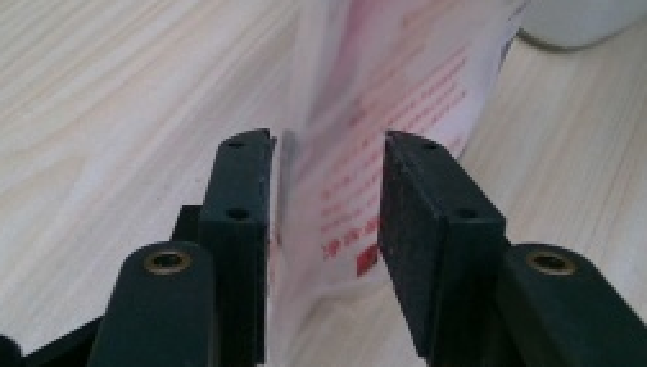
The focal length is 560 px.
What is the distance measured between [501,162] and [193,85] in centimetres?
11.8

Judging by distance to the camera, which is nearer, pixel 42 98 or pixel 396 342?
pixel 396 342

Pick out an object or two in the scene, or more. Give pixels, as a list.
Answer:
- pouch (414,60)

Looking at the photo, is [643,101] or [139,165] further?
[643,101]

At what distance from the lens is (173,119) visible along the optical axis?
20.2cm

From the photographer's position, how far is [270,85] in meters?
0.215

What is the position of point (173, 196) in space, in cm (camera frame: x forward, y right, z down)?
(18.4, -5.0, 0.4)

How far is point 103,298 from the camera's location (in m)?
0.163

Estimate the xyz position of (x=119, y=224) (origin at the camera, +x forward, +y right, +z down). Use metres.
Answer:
(0.177, -0.066, 0.013)

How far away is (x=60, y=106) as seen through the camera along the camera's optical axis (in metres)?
0.201

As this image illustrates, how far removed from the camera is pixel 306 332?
164mm

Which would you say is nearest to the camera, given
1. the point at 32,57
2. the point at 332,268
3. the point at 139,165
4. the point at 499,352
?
the point at 499,352

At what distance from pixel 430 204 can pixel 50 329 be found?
12.4 cm

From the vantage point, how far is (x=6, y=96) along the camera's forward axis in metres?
0.202

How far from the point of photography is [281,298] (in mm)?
165

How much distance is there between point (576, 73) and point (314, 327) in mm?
152

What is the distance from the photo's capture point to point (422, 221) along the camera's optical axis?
8.9 cm
